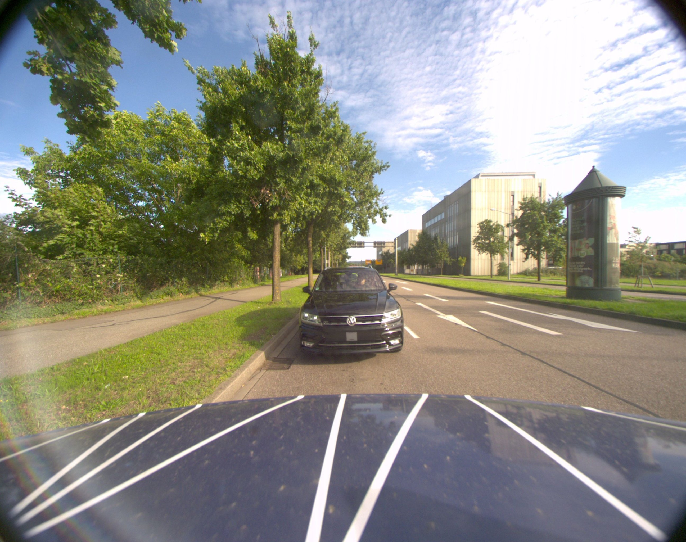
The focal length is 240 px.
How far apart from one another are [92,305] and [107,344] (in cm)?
371

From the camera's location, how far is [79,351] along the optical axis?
468cm

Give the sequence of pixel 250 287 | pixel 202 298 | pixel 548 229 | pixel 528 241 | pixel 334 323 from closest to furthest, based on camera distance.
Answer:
pixel 334 323, pixel 202 298, pixel 250 287, pixel 548 229, pixel 528 241

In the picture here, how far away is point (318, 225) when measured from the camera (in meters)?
21.4

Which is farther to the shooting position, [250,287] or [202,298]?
[250,287]

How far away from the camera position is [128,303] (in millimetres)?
8798

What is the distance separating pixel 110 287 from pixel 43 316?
7.66 feet

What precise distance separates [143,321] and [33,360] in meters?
3.24

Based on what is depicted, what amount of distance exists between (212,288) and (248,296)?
2273 millimetres

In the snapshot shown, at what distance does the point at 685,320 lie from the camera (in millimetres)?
5769

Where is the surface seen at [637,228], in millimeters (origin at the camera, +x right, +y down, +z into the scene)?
(23167, -3581, 19010)

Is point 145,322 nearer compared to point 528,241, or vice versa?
point 145,322

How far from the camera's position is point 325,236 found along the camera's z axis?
26227 mm

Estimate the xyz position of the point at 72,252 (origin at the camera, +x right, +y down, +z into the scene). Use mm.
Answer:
(-9980, -792, 8850)

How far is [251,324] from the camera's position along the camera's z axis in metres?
7.19

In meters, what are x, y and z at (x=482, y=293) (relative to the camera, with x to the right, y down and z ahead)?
(7.93, 1.11, 13.85)

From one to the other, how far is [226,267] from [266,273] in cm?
1229

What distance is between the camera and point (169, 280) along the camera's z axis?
1095 centimetres

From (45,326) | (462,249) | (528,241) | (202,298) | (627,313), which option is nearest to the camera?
(45,326)

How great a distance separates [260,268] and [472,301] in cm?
1978

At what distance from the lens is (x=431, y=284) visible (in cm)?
2191

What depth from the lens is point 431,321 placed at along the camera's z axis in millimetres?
7620

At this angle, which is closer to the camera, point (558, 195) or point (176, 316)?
point (176, 316)
